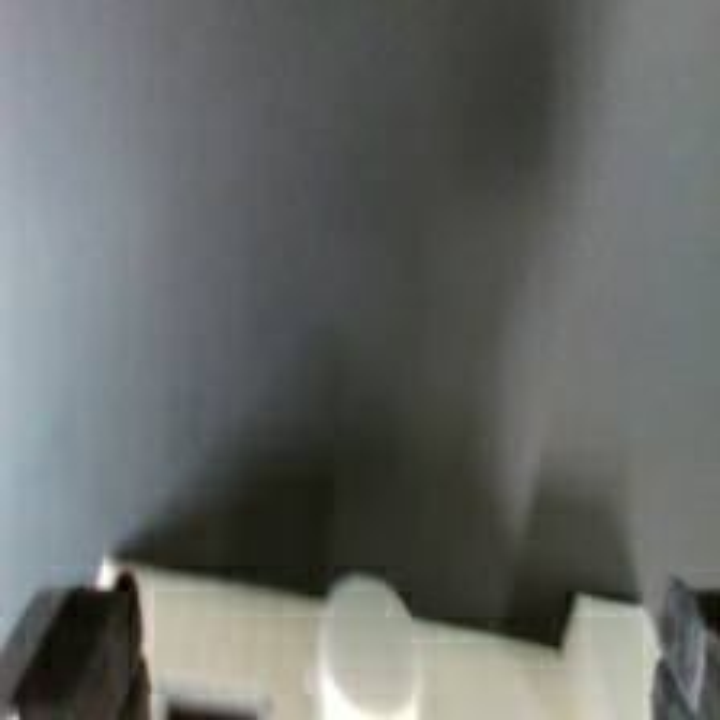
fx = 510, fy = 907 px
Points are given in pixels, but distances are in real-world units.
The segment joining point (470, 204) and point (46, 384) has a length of 4 inches.
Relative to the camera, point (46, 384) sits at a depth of 4 inches.
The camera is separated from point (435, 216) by 4 inches.
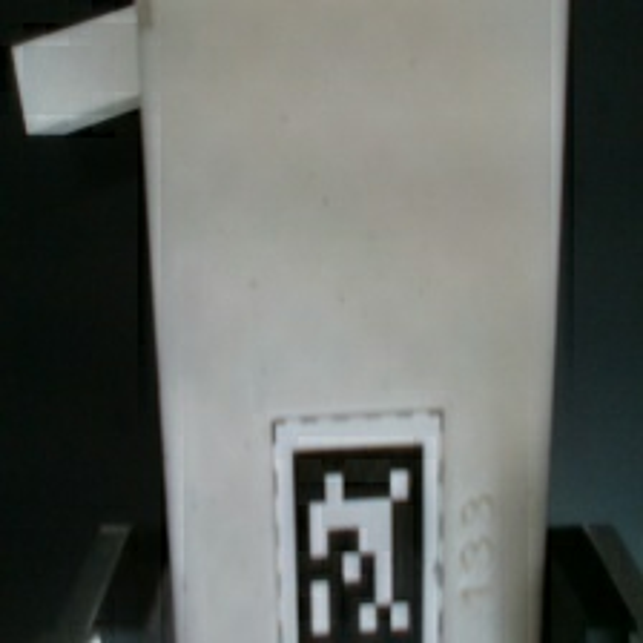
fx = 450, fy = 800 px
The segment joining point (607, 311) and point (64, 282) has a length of 11 inches.
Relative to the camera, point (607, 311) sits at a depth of 9 inches.
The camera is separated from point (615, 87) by 9 inches.
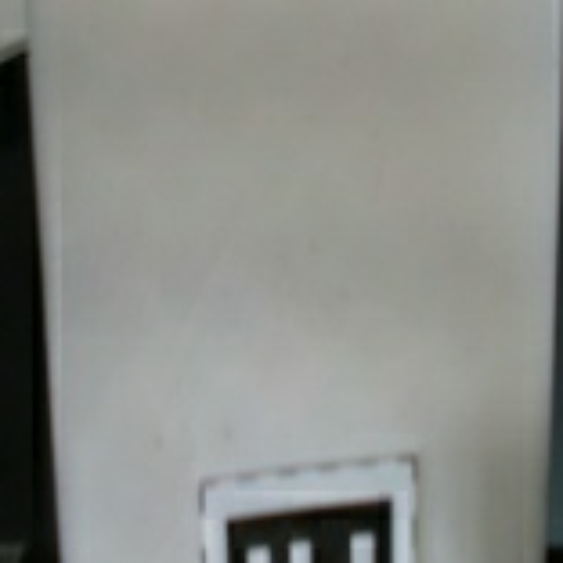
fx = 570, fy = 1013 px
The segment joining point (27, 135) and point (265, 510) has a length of 7 inches.
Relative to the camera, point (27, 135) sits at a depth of 9 inches.
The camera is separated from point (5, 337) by 9 inches.
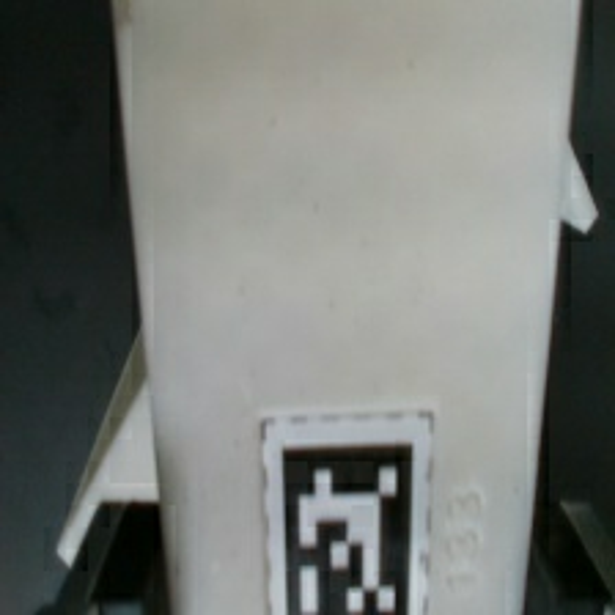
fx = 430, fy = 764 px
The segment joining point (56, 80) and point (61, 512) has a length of 5 inches.
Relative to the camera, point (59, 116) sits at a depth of 8 inches.
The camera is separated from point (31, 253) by 9 inches.
